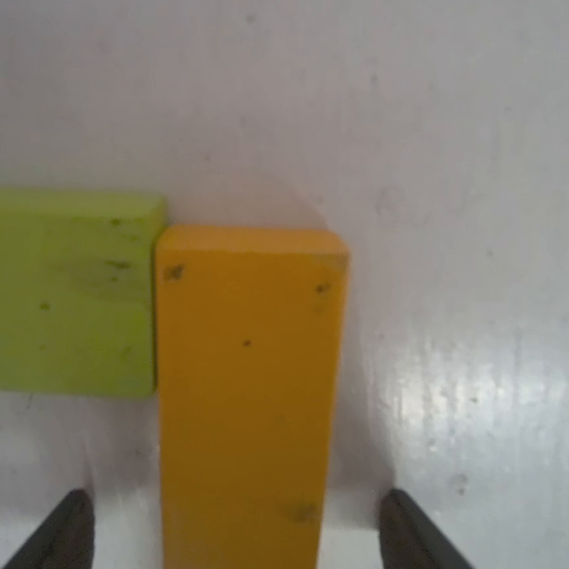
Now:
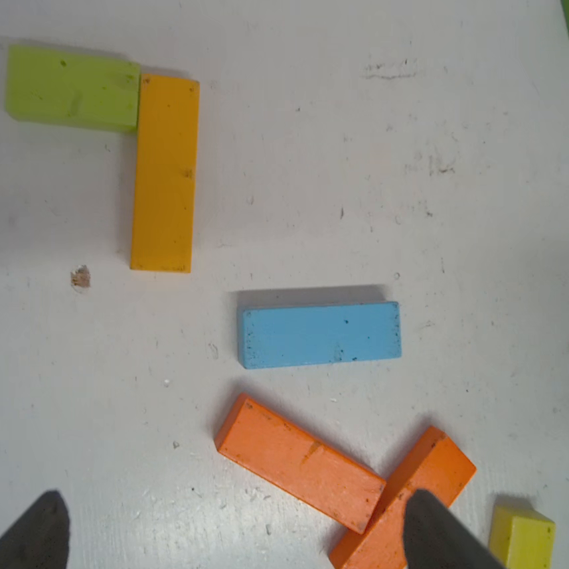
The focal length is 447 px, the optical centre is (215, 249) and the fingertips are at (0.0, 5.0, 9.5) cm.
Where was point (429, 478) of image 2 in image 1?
out of view
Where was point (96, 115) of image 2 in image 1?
[35, 378]
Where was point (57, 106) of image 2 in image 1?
out of view
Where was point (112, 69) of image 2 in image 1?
[62, 247]
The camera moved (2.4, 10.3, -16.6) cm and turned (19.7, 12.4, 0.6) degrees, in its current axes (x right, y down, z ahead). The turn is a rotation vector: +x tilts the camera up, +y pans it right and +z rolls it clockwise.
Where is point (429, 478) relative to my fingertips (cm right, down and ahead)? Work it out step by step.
Match in image 1: out of view, so can't triangulate
Depth by eye ≈ 24.1 cm
Right of the camera ≈ 11.4 cm
Down from the camera ≈ 11.5 cm
Offset = (right, down, depth) - fingertips = (11.4, 11.5, 24.1) - (0.0, 5.0, 9.5) = (11.4, 6.5, 14.6) cm
Is that point where the fingertips would close? no
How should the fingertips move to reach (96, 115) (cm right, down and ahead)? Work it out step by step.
Match in image 1: (35, 378)
Lens distortion: small
Corrected for the turn = (35, 378) rotated by (-19.7, -12.4, -0.6) degrees = (-142, 611)
Parallax in y = 611 - 115 = 496 px
Pixels from centre = 611 - 249 = 362 px
Depth = (focal length × move down - pixels from centre × move ahead) / parallax = (447 × 10.3 - 362 × (-16.6)) / 496 = (4604.1 - (-6009.2)) / 496 = 10613.3 / 496 = 21.4 cm
Right of the camera ≈ -5.7 cm
Down from the camera ≈ -6.0 cm
Offset = (right, down, depth) - fingertips = (-5.7, -6.0, 21.4) - (0.0, 5.0, 9.5) = (-5.7, -11.0, 11.9) cm
Is that point where the fingertips would close? no
